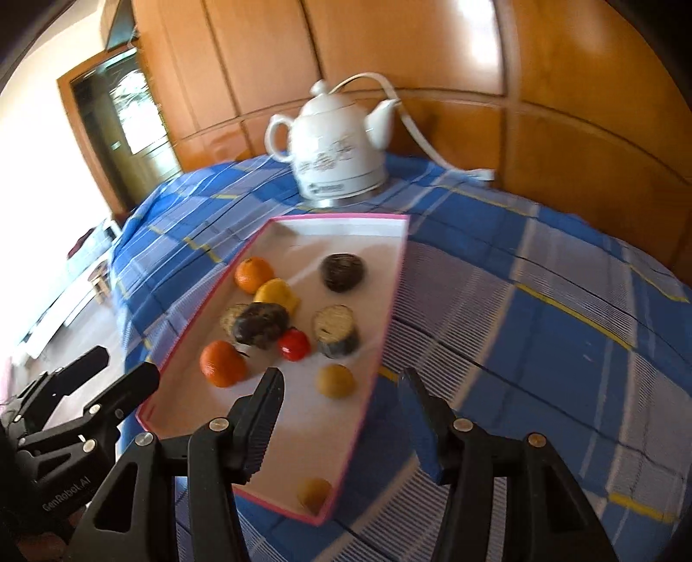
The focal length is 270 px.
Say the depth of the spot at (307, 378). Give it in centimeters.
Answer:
20.6
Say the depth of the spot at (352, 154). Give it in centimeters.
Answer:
33.2
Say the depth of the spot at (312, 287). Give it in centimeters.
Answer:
27.4
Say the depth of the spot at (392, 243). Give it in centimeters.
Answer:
29.5
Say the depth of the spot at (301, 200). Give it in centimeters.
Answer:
43.2
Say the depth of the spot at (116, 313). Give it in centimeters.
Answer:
36.5
